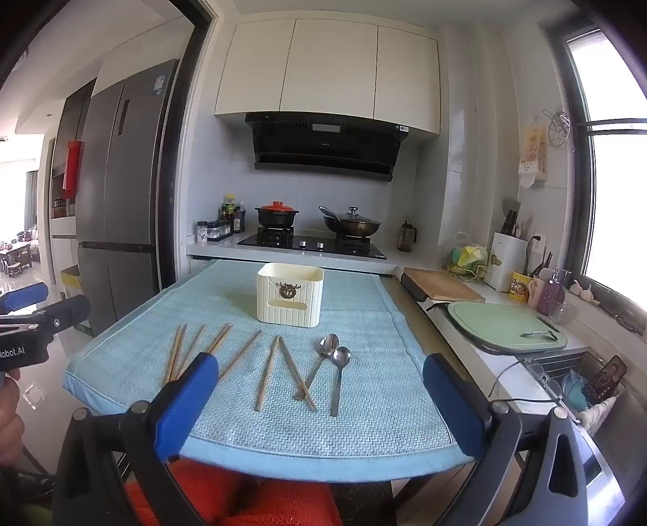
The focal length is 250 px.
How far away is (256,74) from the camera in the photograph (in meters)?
1.003

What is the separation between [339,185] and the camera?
1552mm

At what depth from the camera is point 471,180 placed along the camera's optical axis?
1.041m

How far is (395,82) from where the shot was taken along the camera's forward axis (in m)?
0.999

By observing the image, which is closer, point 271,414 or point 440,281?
point 271,414

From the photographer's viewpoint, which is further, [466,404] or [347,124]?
[347,124]

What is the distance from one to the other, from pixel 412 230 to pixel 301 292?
112.9cm

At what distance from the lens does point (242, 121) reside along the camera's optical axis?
124.4 cm

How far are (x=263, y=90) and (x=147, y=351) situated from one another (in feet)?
4.381

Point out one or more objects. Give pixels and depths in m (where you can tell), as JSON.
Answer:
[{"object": "sink", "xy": [574, 376]}, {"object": "wooden board", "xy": [442, 285], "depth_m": 0.802}, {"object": "counter", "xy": [497, 299]}, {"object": "spoons", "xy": [337, 364], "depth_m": 0.479}, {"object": "green cutting board", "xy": [505, 325], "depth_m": 0.520}]

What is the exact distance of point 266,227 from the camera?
135.1 centimetres

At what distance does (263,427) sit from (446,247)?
3.818ft

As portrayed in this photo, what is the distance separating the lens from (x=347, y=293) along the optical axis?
0.876m

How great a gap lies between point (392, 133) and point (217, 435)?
1424 mm

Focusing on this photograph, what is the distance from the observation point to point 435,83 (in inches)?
38.44

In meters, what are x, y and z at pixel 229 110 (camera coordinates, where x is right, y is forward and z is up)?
(-0.499, 1.075, 0.939)

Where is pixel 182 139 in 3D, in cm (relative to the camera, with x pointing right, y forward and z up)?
(-63.4, 88.9, 65.2)

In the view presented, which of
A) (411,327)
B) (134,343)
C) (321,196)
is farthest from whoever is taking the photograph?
(321,196)
